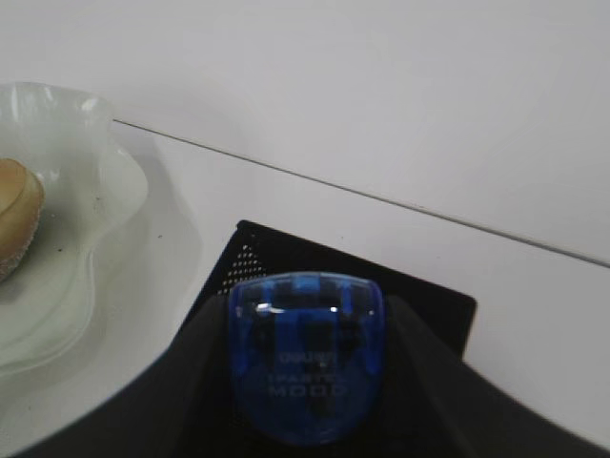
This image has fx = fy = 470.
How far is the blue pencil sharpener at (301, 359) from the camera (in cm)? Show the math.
True span ≈ 3.3 cm
Edge pixels: (231, 359), (382, 359)
Span in pixels = 382 − 231 = 151 px
Distance = focal length × true span / span in pixels = 470 × 3.3 / 151 = 10.3 cm
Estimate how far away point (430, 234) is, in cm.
24.8
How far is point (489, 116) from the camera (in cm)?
27.8
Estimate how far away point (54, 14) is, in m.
0.441
